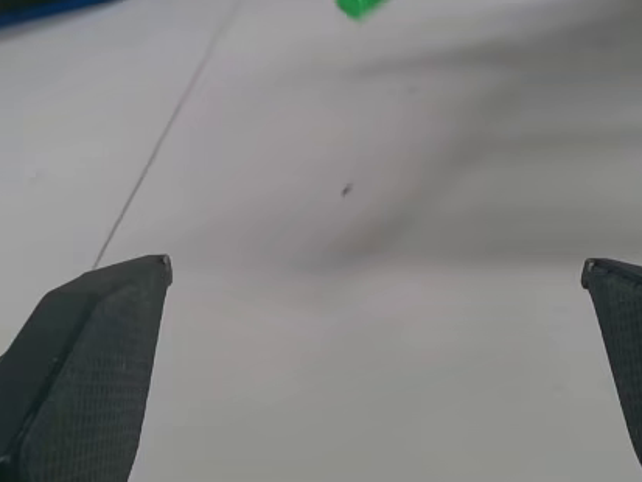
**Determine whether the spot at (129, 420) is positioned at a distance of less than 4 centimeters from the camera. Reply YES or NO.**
NO

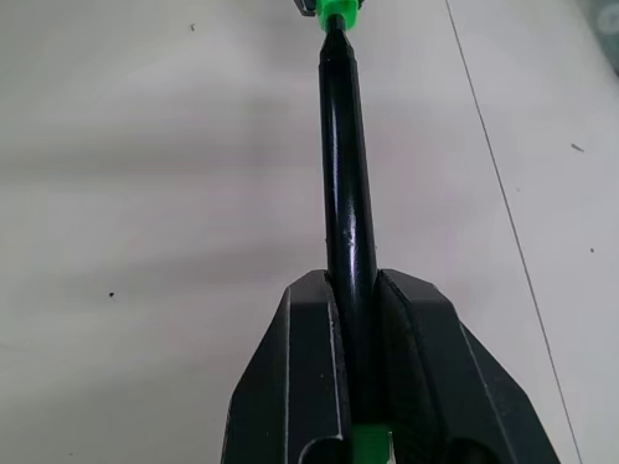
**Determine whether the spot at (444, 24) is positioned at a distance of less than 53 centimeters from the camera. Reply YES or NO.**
YES

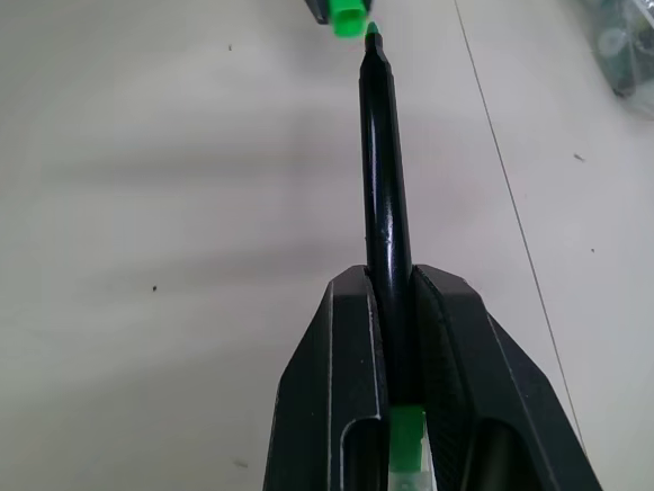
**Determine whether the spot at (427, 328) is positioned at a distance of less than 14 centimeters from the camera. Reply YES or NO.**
YES

